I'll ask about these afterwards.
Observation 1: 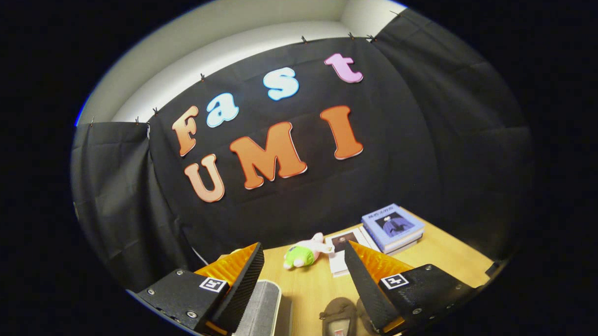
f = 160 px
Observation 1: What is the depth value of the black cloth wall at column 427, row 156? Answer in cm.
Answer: 74.2 centimetres
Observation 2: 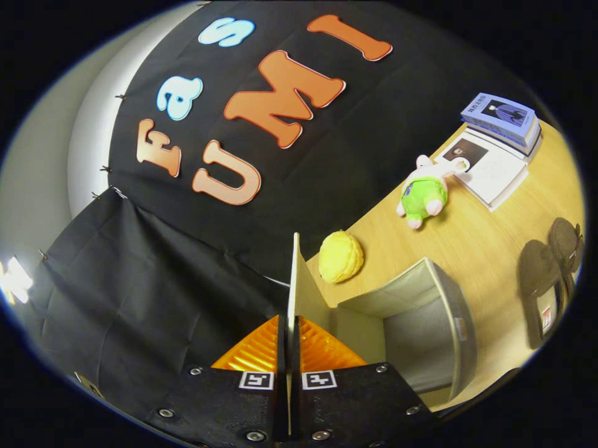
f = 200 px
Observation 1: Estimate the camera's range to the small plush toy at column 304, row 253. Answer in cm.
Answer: 49.5 centimetres
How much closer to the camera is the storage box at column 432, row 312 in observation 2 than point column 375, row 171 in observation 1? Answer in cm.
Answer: 48.8 centimetres
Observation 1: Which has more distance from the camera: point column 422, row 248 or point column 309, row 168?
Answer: point column 309, row 168
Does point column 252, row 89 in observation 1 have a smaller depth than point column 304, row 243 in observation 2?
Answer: yep
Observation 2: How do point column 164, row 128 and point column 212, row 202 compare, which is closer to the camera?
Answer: point column 164, row 128
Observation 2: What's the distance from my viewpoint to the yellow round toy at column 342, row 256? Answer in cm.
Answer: 60.0 centimetres
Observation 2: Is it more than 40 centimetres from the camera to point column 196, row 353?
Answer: yep
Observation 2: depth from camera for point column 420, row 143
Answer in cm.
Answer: 61.2 centimetres
